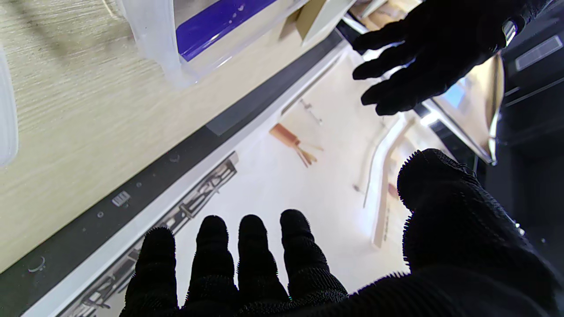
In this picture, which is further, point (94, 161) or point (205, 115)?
point (205, 115)

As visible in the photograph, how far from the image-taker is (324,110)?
0.777m

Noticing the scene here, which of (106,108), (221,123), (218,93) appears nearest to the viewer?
(106,108)

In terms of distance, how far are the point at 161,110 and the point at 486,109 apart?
1846 mm

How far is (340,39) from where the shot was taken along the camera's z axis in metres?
0.894

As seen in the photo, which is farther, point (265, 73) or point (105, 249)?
point (265, 73)

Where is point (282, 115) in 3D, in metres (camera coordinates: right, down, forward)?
(0.028, -0.129, 0.698)

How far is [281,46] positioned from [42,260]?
570mm

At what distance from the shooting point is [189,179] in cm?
48.5

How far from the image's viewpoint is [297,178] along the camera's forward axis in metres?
0.605

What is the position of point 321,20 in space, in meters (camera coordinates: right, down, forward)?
(0.099, -0.282, 0.486)

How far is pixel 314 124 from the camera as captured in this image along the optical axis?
29.10 inches

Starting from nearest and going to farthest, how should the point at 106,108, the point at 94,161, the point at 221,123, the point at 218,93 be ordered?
the point at 106,108
the point at 94,161
the point at 218,93
the point at 221,123

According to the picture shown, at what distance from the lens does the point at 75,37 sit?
159 mm

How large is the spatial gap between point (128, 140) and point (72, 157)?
0.073 metres

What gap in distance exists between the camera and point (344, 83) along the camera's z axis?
0.849 metres

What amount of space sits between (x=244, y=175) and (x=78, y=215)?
0.299 metres

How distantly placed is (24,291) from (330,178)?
61.0 centimetres

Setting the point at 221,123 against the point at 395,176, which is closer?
the point at 221,123

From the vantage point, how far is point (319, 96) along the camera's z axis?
0.788m

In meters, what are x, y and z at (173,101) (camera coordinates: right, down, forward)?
(-0.139, -0.083, 0.339)

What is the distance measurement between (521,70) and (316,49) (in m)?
3.004

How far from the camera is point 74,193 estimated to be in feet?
1.028
